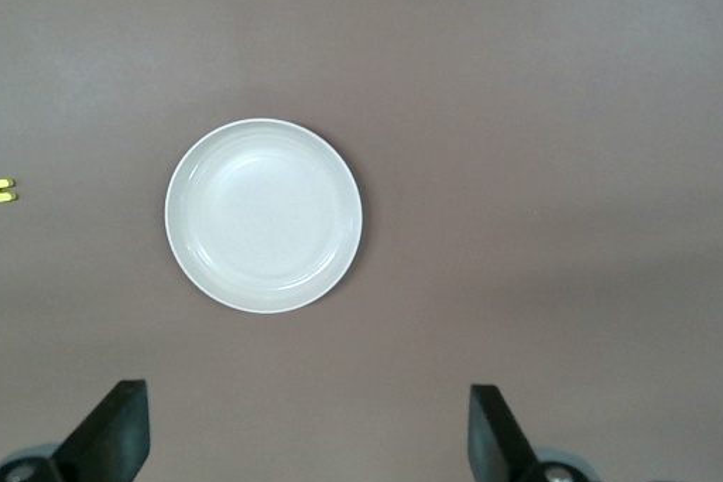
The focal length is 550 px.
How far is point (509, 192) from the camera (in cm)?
56.4
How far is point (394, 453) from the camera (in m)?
0.611
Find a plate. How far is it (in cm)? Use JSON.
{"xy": [263, 209], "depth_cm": 56.8}
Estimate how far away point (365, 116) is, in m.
0.556
